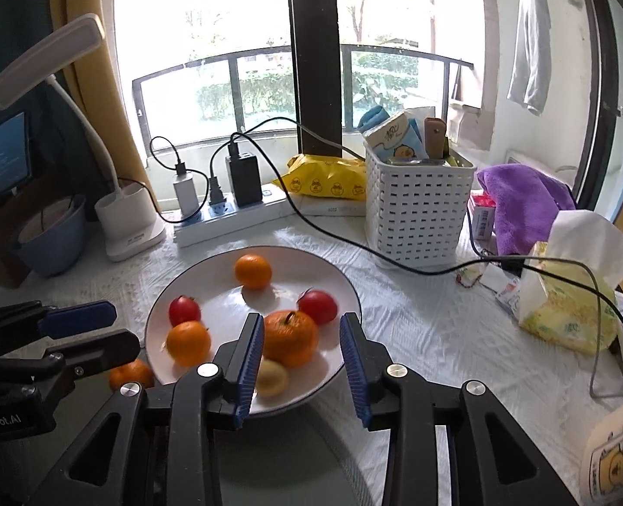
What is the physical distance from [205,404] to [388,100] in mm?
2054

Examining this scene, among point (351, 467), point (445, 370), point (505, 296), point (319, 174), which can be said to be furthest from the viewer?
point (319, 174)

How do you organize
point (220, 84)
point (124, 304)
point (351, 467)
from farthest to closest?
point (220, 84)
point (124, 304)
point (351, 467)

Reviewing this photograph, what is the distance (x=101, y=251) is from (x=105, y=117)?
0.687 ft

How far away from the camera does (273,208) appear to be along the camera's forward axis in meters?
0.365

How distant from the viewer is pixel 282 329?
0.569 ft

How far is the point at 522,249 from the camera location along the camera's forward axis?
9.33 inches

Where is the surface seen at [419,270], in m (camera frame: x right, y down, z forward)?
(0.115, 0.019, 0.269)

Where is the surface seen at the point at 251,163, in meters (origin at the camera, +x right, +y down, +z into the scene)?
(-0.078, -0.117, 0.330)

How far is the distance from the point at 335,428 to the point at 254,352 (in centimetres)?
10.6

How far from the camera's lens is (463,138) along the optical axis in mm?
1606

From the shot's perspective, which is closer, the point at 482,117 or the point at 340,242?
the point at 340,242

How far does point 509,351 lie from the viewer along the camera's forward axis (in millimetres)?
177

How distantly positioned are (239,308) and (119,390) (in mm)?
179

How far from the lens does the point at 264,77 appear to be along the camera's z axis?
1.491m

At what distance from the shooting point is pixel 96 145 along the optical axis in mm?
290

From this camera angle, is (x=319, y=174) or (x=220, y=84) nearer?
(x=319, y=174)

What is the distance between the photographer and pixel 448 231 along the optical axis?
9.70 inches

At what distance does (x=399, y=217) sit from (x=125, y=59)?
2054 mm

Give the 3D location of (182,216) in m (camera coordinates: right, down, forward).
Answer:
(-0.180, -0.051, 0.341)

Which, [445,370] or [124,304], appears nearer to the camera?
[445,370]

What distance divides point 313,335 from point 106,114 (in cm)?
40.4

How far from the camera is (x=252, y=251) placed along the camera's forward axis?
273mm
